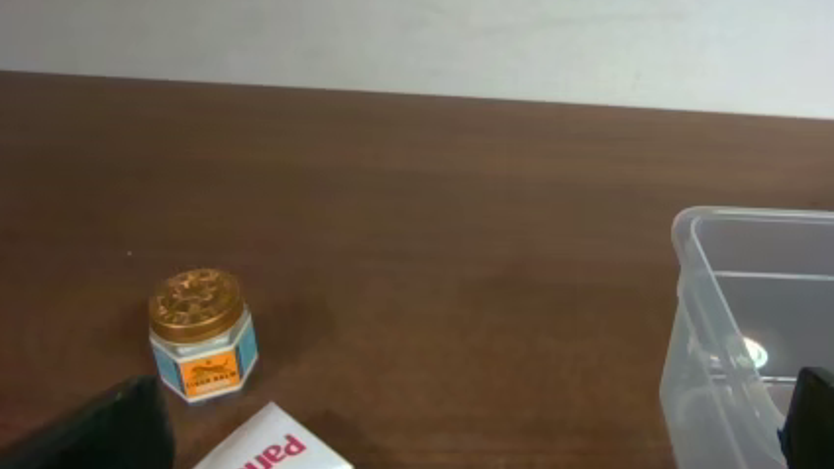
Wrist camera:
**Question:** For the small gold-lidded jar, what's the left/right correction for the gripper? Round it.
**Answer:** 12 centimetres left

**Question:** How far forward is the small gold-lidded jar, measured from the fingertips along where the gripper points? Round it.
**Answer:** ~14 centimetres

